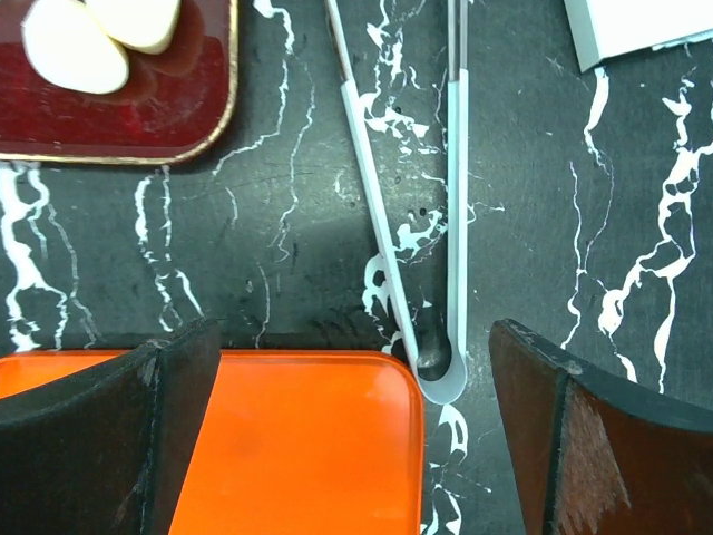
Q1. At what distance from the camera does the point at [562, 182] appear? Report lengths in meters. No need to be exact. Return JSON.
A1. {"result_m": 0.21}

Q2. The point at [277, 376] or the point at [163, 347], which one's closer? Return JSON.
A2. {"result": "point at [163, 347]"}

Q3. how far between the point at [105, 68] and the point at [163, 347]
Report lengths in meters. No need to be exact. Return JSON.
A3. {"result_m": 0.12}

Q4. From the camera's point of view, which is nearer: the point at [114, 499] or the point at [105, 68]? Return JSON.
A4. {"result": "point at [114, 499]"}

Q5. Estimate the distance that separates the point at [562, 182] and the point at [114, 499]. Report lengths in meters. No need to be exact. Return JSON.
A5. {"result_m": 0.20}

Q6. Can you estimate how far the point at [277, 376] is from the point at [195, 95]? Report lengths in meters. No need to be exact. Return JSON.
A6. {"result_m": 0.12}

